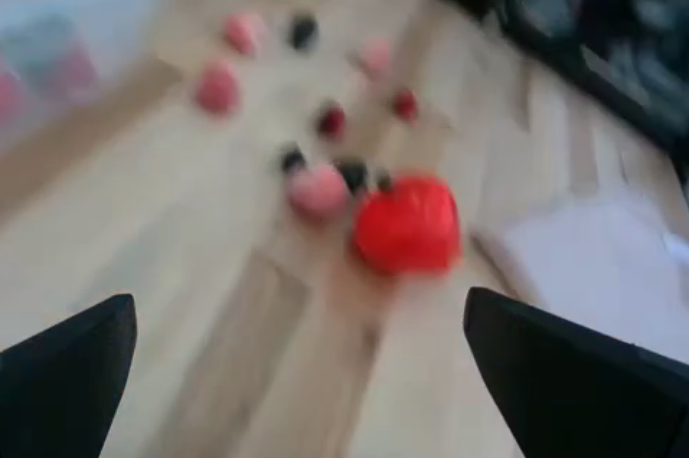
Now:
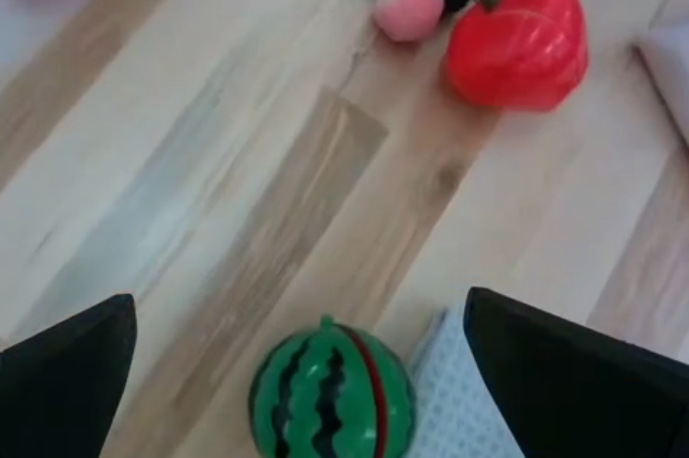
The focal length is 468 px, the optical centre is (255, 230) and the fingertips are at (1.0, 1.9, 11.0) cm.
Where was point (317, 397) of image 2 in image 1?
out of view
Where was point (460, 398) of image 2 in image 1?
out of view
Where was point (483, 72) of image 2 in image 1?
[393, 241]
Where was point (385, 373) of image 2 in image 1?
out of view
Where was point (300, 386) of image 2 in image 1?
out of view
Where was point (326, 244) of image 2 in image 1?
[270, 406]
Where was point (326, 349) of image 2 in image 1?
out of view
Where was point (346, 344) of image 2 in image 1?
out of view
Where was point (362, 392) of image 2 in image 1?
out of view
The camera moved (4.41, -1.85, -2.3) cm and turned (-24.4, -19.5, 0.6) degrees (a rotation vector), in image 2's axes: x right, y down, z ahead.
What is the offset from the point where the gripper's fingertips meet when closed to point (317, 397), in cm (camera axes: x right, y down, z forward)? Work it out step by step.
Match in image 1: out of view, so can't triangulate
Depth ≈ 16.5 cm
Right of the camera = (x − centre x) × depth / focal length = (317 − 255) × 16.5 / 468 = 2.2 cm
Down from the camera = (y − centre y) × depth / focal length = (397 − 230) × 16.5 / 468 = 5.9 cm
Offset = (right, down, depth) − fingertips = (2.2, 5.9, 16.5) − (1.0, 1.9, 11.0) = (1.2, 4.0, 5.5) cm
Is that point where the fingertips would close? no
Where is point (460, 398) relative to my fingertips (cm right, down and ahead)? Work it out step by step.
Match in image 1: out of view, so can't triangulate
Depth ≈ 21.1 cm
Right of the camera = (x − centre x) × depth / focal length = (460 − 255) × 21.1 / 468 = 9.2 cm
Down from the camera = (y − centre y) × depth / focal length = (398 − 230) × 21.1 / 468 = 7.6 cm
Offset = (right, down, depth) − fingertips = (9.2, 7.6, 21.1) − (1.0, 1.9, 11.0) = (8.2, 5.7, 10.1) cm
Is that point where the fingertips would close? no
